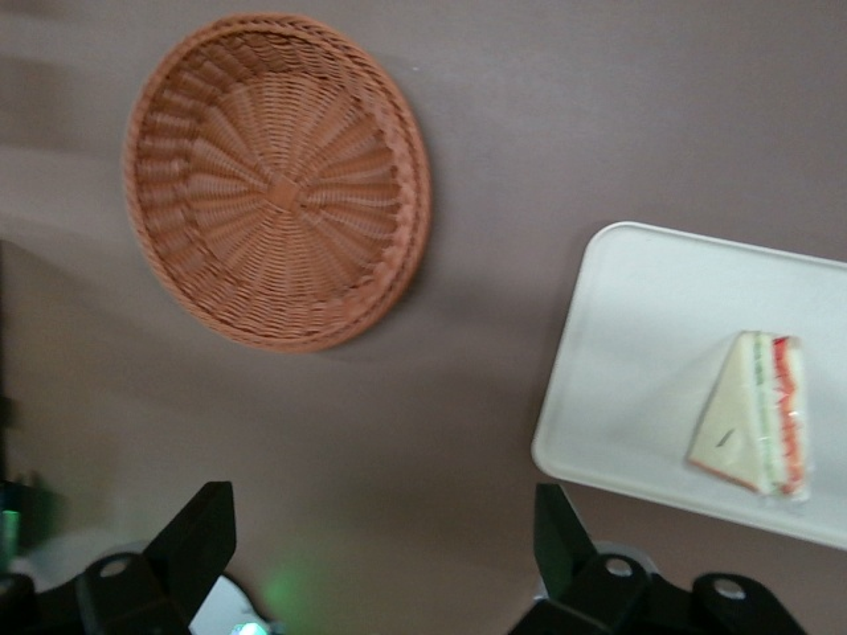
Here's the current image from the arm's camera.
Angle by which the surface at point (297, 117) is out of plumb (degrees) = 88 deg
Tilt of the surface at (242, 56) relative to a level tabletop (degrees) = 61 deg
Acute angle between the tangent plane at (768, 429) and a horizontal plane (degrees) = 72 deg
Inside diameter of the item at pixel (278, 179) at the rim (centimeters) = 27.3 cm
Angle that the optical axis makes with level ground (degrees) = 72 deg
